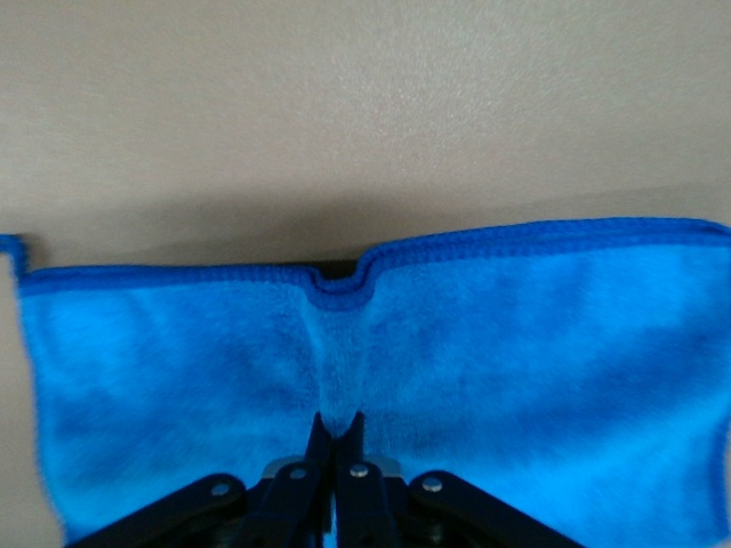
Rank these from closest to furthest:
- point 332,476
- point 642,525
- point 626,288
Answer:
1. point 332,476
2. point 626,288
3. point 642,525

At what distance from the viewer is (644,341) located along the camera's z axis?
6.24 inches

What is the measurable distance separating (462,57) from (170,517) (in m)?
0.150

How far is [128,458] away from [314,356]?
0.086 m

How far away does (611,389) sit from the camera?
0.162 metres

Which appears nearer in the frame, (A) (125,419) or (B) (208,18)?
(B) (208,18)

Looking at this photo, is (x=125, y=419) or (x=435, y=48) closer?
(x=435, y=48)

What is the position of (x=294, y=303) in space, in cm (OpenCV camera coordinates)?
(-2.5, 0.9, 15.1)

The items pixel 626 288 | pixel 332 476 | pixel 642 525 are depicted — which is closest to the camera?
pixel 332 476

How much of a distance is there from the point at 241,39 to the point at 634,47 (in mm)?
124

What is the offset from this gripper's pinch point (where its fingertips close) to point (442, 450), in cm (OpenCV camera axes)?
(3.9, 0.6, 0.1)

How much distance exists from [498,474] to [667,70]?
15.1 cm

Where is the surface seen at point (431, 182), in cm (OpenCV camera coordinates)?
(2.1, -3.2, 14.9)

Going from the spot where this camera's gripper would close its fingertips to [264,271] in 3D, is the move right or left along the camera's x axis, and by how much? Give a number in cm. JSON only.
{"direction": "left", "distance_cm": 2.5}

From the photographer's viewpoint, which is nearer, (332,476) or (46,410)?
(332,476)

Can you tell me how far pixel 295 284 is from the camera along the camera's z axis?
0.491 ft

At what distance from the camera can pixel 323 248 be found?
0.157m

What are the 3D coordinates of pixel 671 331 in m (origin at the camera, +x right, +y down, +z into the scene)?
(0.109, 0.020, 0.158)

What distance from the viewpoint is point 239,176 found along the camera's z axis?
150 mm

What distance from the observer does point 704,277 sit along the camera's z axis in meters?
0.152

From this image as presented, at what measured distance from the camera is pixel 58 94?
0.144m

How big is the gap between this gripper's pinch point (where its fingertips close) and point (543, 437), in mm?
76

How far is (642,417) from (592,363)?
0.097ft

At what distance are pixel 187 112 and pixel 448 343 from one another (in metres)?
0.118

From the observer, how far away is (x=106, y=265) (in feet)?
0.510

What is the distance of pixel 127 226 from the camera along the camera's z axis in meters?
0.155

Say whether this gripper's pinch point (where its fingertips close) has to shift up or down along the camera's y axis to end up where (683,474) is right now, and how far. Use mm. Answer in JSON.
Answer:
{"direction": "down", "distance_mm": 21}
